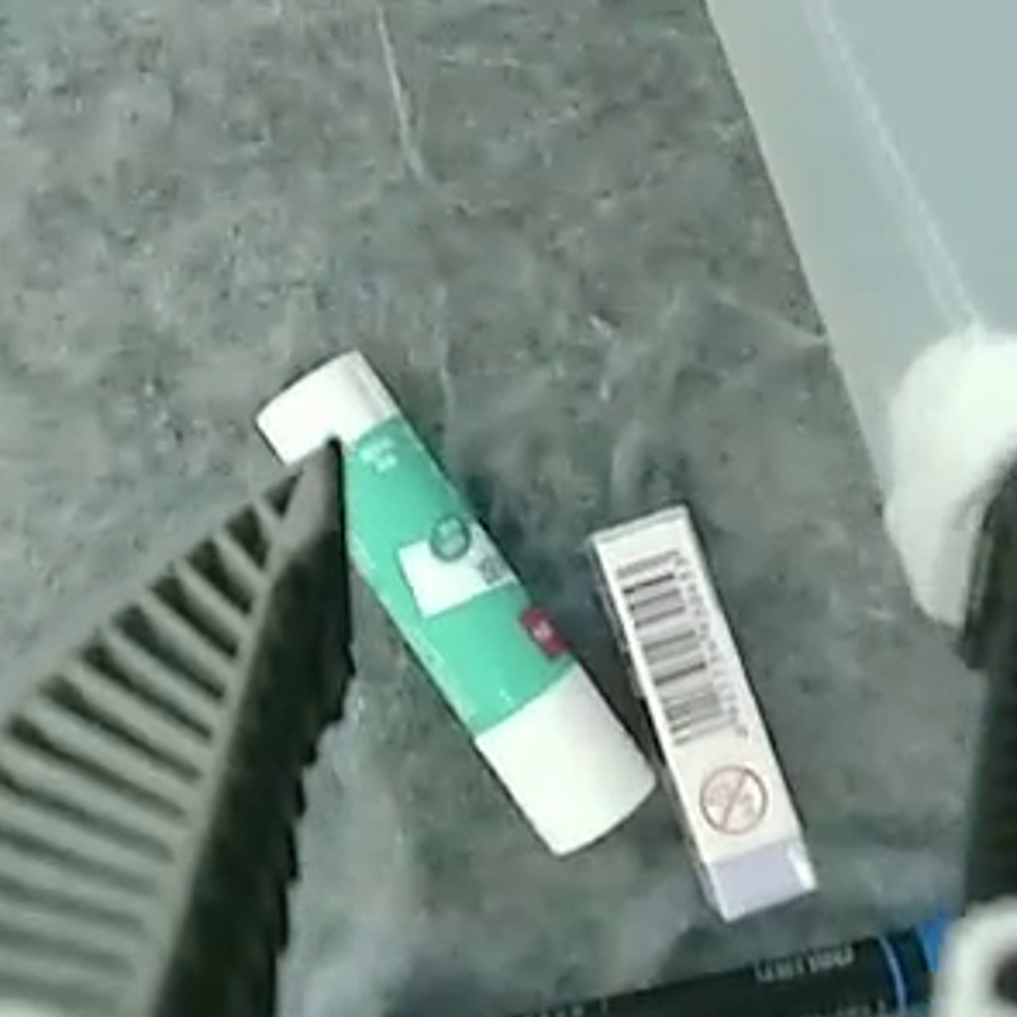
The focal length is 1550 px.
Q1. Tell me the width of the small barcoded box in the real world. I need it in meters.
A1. 0.016 meters

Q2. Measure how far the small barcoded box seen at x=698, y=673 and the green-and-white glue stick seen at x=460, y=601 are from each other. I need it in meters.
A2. 0.039 meters

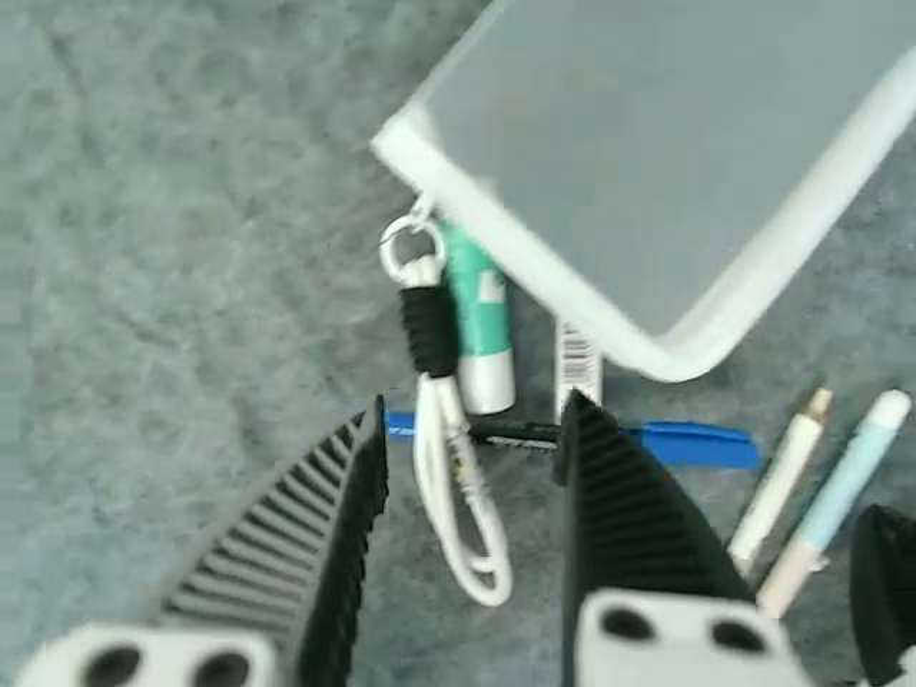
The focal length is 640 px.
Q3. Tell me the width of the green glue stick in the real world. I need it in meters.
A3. 0.018 meters

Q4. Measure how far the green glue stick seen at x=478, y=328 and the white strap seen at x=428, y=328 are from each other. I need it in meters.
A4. 0.019 meters

